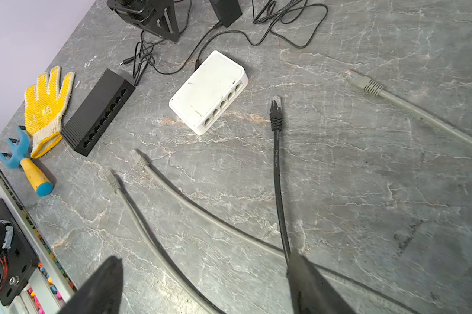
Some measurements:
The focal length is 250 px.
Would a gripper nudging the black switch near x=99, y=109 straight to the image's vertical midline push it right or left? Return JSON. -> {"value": "right"}
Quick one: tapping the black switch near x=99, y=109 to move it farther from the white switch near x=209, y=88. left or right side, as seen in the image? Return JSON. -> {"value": "right"}
